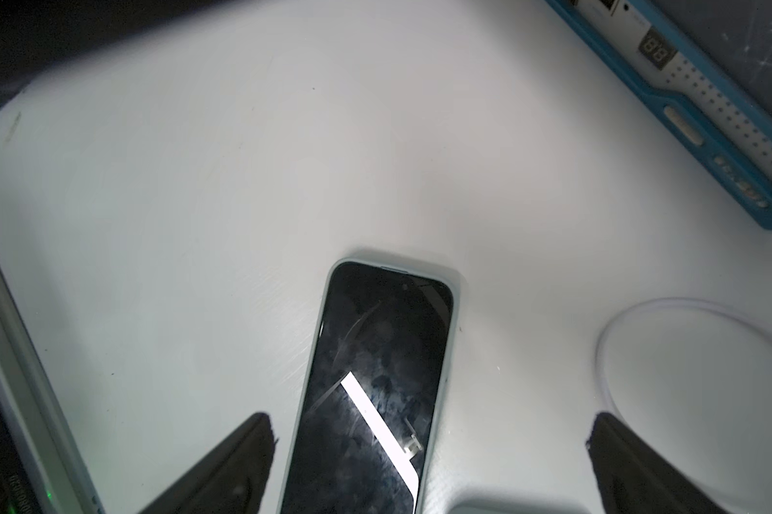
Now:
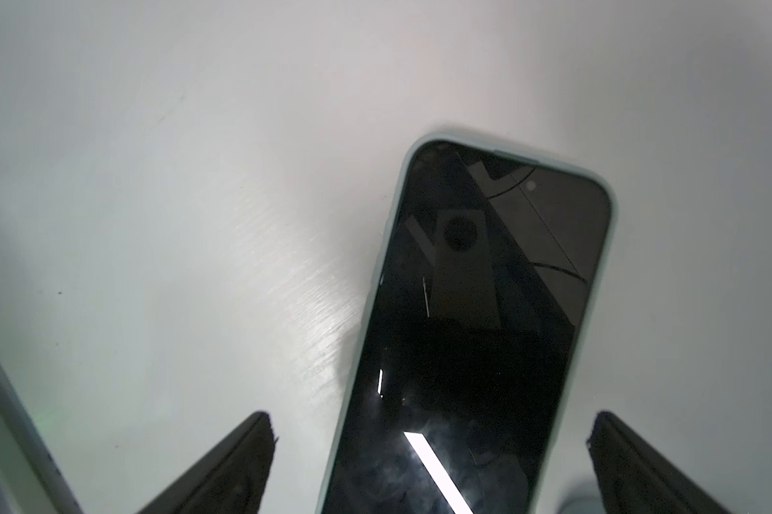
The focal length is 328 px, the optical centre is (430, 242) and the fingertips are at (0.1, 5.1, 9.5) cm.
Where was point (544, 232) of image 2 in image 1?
[415, 310]
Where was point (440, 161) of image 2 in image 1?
[350, 274]
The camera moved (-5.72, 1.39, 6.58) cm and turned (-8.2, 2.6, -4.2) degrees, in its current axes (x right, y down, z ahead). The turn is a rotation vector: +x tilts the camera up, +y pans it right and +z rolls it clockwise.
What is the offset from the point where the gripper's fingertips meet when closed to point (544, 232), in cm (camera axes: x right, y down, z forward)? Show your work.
Same point in image 1: (415, 310)
Lens distortion: small
With the camera's turn undone = (415, 310) rotated by (8.2, -2.6, 4.2) degrees = (397, 261)
Shift in x = 397 - 544 = -147 px
Pixels from centre = 397 - 430 = -33 px
Depth = (focal length * move right - pixels from centre * move ahead) / shift = (328 * (-5.72) - (-33) * 6.58) / (-147) = (-1876.16 - (-217.14)) / (-147) = -1659.02 / (-147) = 11.3 cm
Right of the camera = (x - centre x) * depth / focal length = (544 - 430) * 11.3 / 328 = 3.9 cm
Down from the camera = (y - centre y) * depth / focal length = (232 - 242) * 11.3 / 328 = -0.3 cm
Offset = (right, down, depth) - fingertips = (3.9, -0.3, 11.3) - (0.1, 5.1, 9.5) = (3.8, -5.4, 1.8) cm
Is that point where the fingertips would close? no
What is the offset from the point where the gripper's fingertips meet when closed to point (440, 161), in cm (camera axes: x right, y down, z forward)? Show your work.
Same point in image 1: (350, 274)
Lens distortion: small
With the camera's turn undone = (350, 274) rotated by (8.2, -2.6, 4.2) degrees = (334, 221)
Shift in x = 334 - 440 = -106 px
Pixels from centre = 334 - 430 = -96 px
Depth = (focal length * move right - pixels from centre * move ahead) / shift = (328 * (-5.72) - (-96) * 6.58) / (-106) = (-1876.16 - (-631.68)) / (-106) = -1244.48 / (-106) = 11.7 cm
Right of the camera ≈ 0.4 cm
Down from the camera ≈ -2.7 cm
Offset = (right, down, depth) - fingertips = (0.4, -2.7, 11.7) - (0.1, 5.1, 9.5) = (0.3, -7.8, 2.2) cm
Is that point where the fingertips would close? no
